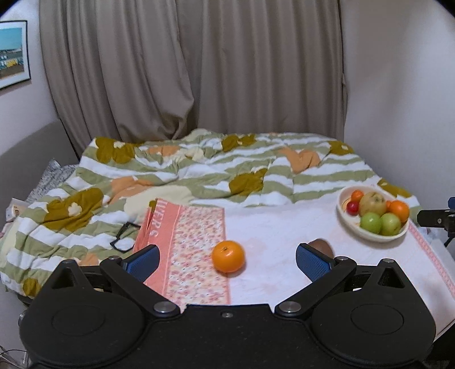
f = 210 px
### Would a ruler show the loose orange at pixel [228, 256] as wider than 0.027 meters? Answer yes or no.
Yes.

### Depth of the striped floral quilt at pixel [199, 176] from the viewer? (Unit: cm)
97.4 centimeters.

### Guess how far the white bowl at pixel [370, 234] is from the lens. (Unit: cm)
35.2 centimeters.

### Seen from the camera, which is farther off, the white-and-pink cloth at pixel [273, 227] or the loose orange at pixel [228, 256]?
The white-and-pink cloth.

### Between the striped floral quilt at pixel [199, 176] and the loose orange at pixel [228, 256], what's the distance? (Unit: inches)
26.6 inches.

